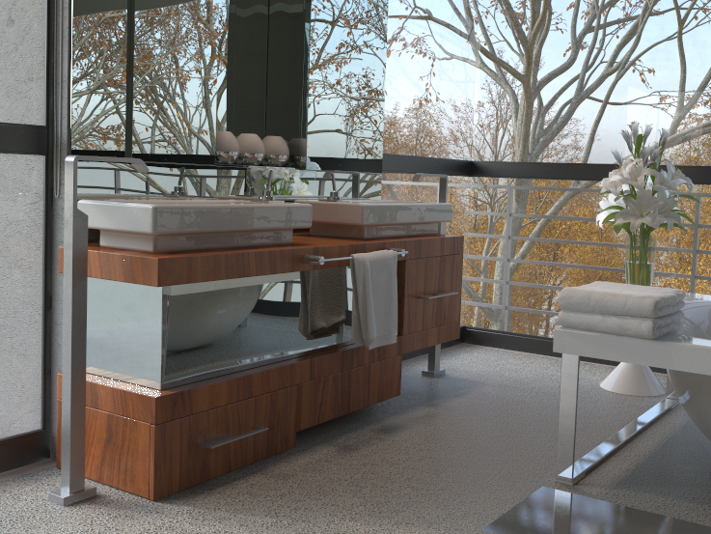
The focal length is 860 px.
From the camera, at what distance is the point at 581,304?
2.66 m

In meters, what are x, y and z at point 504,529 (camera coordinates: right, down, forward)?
(0.41, 0.73, 2.38)

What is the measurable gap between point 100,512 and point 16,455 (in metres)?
0.49

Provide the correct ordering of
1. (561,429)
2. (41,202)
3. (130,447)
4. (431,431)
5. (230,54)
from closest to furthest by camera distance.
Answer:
(130,447) < (561,429) < (431,431) < (230,54) < (41,202)

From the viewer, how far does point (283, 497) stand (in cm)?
258

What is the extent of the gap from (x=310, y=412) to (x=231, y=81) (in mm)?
1432

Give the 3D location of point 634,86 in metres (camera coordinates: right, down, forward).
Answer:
(2.12, -1.37, 6.40)

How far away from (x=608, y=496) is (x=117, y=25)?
2180mm

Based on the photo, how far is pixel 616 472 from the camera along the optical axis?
2.88 meters

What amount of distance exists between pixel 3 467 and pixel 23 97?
173 inches

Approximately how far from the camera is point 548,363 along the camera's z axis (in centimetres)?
459

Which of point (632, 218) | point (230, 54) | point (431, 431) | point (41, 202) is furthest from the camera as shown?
point (41, 202)

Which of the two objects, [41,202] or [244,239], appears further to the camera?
[41,202]

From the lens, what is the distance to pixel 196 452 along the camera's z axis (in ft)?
8.67

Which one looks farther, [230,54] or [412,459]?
[230,54]

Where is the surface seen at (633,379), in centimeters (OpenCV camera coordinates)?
(130, 53, 398)

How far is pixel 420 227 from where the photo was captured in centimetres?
383

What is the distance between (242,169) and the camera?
3371 mm

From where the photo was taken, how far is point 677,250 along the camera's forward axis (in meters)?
7.79

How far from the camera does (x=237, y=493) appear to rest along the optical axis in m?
2.60

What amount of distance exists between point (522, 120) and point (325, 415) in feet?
52.2

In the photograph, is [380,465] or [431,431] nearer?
[380,465]

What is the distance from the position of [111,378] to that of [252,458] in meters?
0.53
